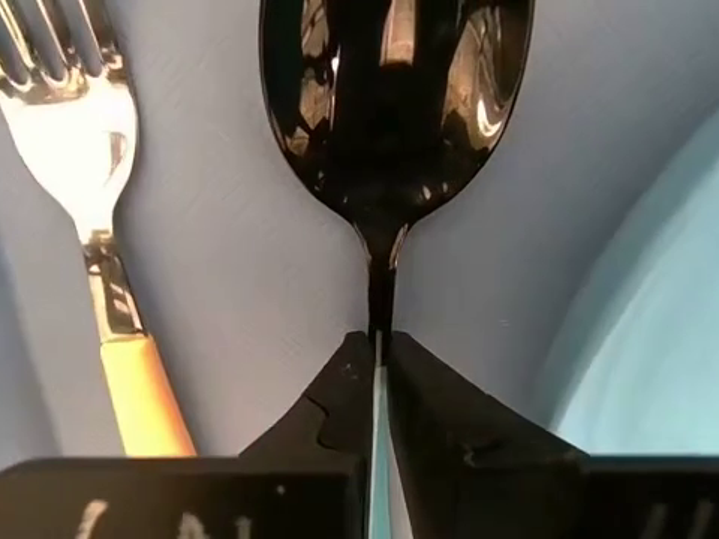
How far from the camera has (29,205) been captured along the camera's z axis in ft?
0.307

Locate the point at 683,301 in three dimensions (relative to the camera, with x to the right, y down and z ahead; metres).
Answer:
(0.074, 0.007, 0.115)

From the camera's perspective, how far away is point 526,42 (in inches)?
3.47

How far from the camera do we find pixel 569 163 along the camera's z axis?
0.102 m

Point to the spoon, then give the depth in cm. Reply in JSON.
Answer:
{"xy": [394, 105], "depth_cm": 9.0}

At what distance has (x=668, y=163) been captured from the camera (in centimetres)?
10.2

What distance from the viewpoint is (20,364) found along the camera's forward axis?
0.107 metres

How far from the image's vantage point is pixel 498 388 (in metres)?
0.123

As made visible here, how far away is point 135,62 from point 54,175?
27 mm

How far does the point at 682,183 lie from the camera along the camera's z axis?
10.2cm

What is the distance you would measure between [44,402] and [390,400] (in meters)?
0.086

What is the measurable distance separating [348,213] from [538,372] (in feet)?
0.207

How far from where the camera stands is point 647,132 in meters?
0.100

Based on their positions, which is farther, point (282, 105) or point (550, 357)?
point (550, 357)

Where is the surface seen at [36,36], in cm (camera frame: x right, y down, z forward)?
(-5.7, -4.1, 8.2)

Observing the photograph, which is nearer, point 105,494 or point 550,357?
point 105,494

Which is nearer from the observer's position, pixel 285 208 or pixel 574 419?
pixel 285 208

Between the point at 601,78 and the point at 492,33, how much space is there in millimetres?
26

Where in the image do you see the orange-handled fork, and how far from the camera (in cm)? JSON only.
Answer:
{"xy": [89, 150], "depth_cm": 8.9}
